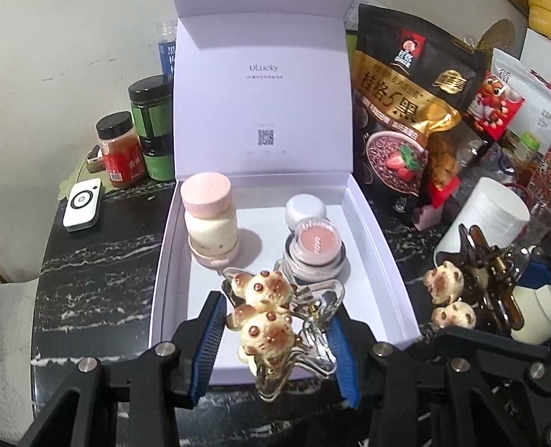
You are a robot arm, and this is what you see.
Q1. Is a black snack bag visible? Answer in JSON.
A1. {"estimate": true}

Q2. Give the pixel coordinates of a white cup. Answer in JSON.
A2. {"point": [487, 217]}

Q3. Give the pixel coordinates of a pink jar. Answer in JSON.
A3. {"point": [319, 246]}

